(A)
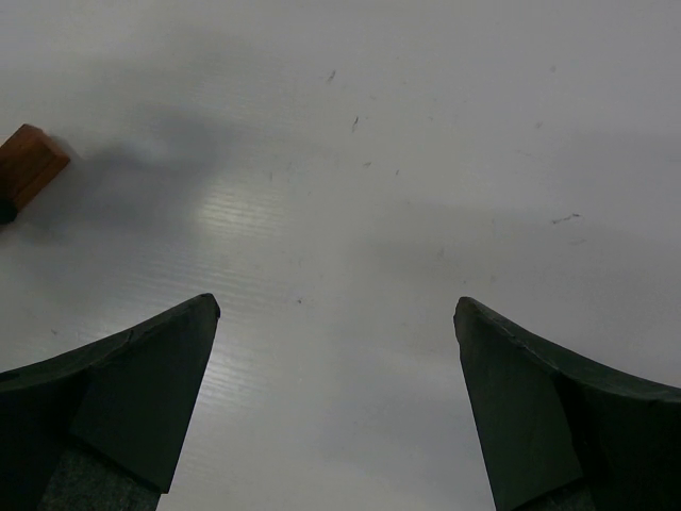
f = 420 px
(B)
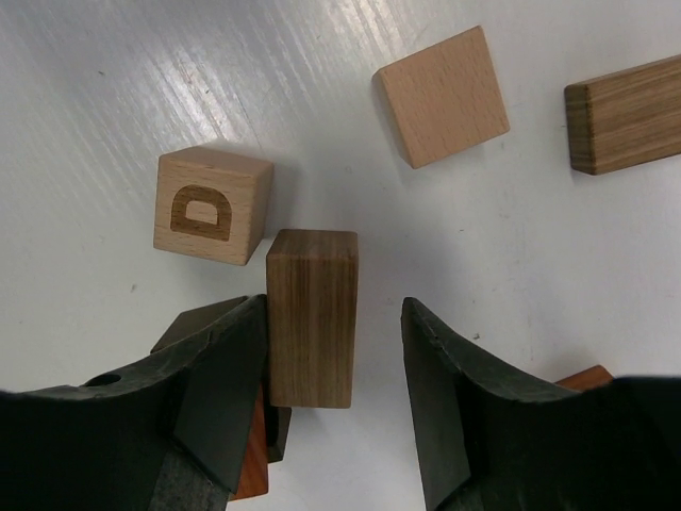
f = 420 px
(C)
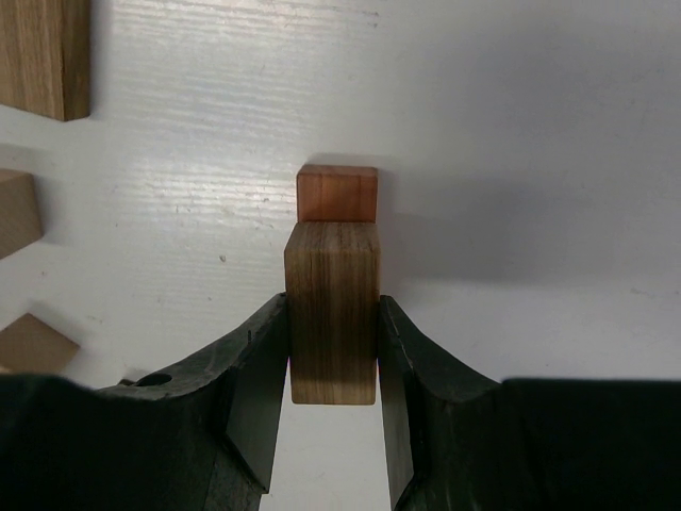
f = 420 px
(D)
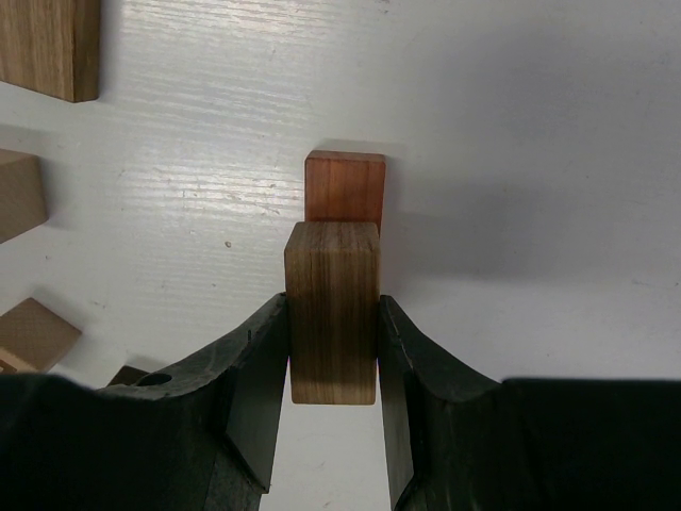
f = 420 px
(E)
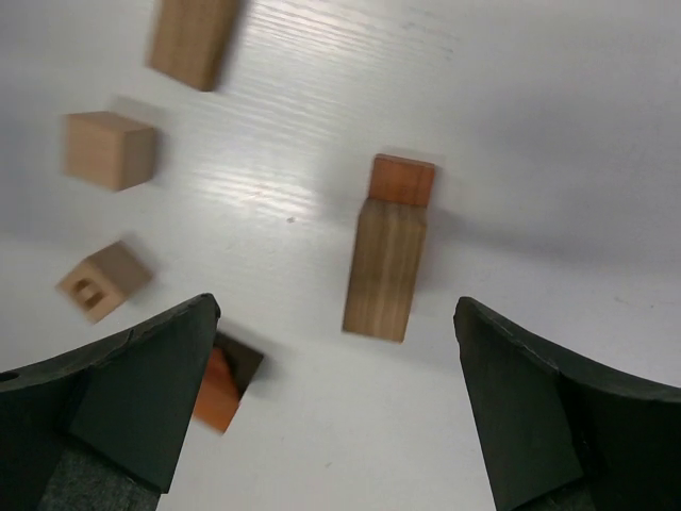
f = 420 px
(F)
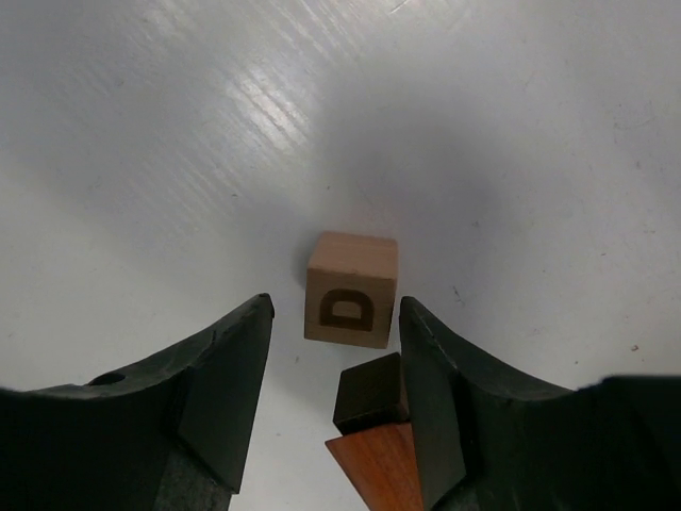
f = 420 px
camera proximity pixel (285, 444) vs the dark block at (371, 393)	The dark block at (371, 393)
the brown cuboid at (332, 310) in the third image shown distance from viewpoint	134 millimetres
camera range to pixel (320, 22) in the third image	143 millimetres
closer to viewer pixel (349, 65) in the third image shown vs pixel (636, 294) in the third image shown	Pixel (349, 65) in the third image shown
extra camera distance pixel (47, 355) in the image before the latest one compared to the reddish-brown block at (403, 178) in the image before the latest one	94 millimetres
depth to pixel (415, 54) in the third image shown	145 millimetres
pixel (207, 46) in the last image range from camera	136 millimetres
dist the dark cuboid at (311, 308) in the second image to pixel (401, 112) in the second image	66 millimetres
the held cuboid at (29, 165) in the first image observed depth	267 millimetres
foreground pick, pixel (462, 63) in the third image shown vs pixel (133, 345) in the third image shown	Pixel (462, 63) in the third image shown
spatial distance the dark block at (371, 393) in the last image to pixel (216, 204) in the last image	95 millimetres
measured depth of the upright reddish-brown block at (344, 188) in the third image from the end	154 millimetres
